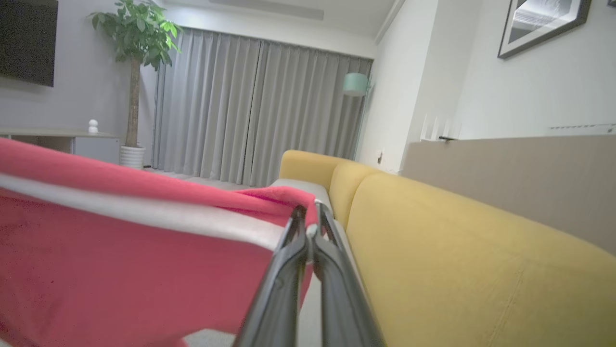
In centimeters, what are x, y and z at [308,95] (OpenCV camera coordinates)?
(0.6, -134.5, 327.2)

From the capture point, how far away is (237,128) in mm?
3358

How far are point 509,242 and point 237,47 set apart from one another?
12.118 ft

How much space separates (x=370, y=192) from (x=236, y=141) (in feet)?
8.95

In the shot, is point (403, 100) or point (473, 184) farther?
point (403, 100)

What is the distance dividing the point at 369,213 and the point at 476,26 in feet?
4.59

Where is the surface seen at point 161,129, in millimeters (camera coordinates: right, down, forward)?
(-2090, -903, 3359)

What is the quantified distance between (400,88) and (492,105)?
31.15 inches

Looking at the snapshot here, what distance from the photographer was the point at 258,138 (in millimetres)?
3380

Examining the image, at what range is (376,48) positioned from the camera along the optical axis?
310.5 centimetres

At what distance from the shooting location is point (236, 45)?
3167mm

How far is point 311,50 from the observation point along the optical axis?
10.421 ft

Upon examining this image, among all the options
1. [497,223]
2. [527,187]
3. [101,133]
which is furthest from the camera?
[101,133]

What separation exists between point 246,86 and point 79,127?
191.1 centimetres

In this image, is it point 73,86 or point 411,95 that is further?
point 73,86

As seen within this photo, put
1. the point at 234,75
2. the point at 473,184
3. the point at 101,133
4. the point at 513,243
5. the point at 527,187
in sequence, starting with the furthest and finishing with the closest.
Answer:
the point at 234,75 → the point at 101,133 → the point at 473,184 → the point at 527,187 → the point at 513,243

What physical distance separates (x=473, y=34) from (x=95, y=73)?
3.32 metres

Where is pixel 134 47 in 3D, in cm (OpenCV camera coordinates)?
(-187.5, -155.7, 247.7)

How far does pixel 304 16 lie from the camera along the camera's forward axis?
9.537ft

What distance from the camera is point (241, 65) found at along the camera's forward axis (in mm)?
3211

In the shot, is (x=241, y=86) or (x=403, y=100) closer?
(x=403, y=100)

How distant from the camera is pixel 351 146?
338.1 centimetres

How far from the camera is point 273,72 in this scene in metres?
3.23
